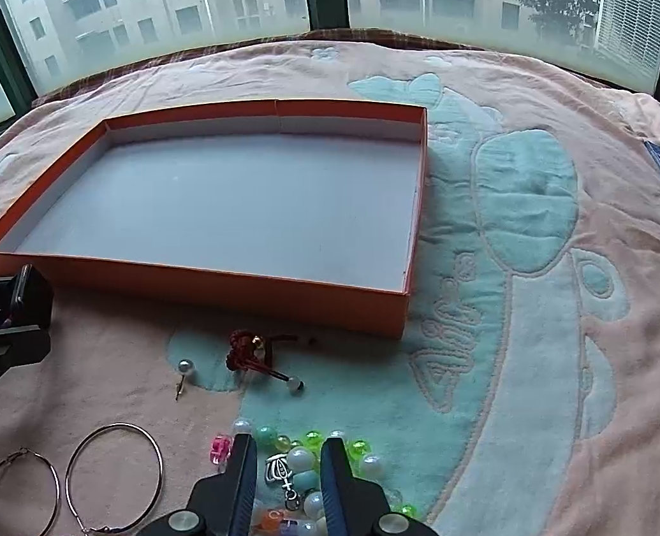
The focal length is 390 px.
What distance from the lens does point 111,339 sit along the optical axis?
0.174m

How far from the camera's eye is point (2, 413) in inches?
5.62

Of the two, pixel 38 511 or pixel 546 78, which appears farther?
pixel 546 78

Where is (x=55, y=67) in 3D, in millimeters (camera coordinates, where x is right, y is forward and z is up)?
(-504, 557, 427)

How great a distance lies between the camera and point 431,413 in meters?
0.142

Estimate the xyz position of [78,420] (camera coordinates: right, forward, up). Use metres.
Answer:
(-0.114, 0.142, -0.066)

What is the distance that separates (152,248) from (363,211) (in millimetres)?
127

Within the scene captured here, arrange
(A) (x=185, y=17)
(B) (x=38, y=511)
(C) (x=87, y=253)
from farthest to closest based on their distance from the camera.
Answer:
(A) (x=185, y=17) → (C) (x=87, y=253) → (B) (x=38, y=511)

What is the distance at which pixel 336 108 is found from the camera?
0.947 ft

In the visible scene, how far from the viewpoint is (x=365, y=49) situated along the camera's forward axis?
0.470 m

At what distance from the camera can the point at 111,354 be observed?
16.8 cm

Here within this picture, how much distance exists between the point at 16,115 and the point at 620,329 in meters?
1.006

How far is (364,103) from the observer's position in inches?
11.08

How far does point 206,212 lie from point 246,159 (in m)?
0.066

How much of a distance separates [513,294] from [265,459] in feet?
0.464

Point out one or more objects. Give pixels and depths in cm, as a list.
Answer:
- watch [23,290]: 15.0 cm
- pearl earring [185,369]: 15.5 cm

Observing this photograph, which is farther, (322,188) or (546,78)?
(546,78)

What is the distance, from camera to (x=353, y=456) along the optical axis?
12.7 cm
